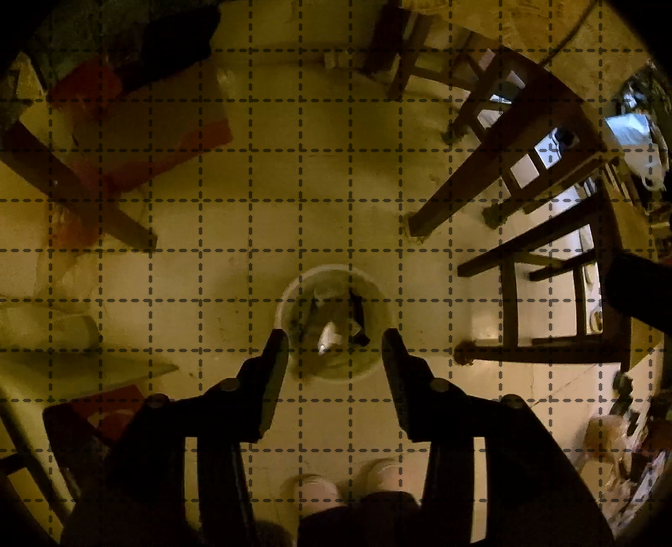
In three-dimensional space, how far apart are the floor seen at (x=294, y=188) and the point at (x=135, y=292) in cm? 43.8 cm.
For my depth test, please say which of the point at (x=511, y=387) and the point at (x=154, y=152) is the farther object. The point at (x=511, y=387).
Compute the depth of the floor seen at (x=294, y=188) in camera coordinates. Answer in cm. 55.8 cm.
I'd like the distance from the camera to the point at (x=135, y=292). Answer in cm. 44.9 cm.
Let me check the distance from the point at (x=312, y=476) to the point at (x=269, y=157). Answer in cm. 73.6 cm.
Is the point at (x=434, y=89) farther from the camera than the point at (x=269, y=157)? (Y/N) Y.
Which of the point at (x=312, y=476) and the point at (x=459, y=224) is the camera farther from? The point at (x=459, y=224).
